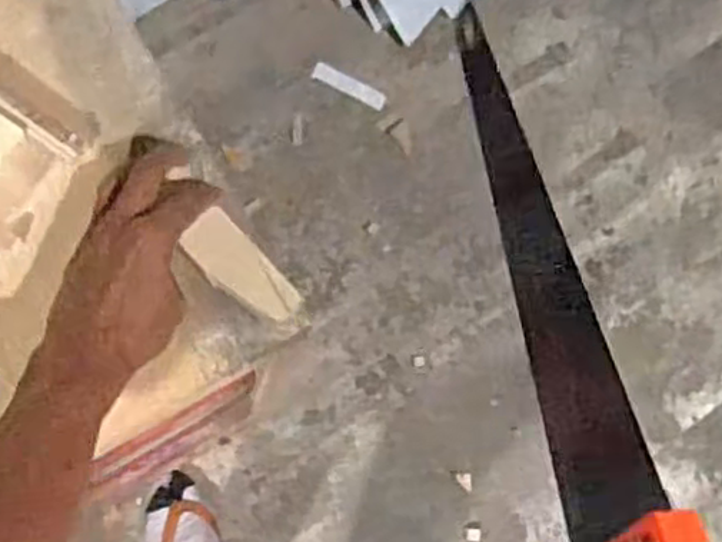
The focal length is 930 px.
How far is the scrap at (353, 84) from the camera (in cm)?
149.8
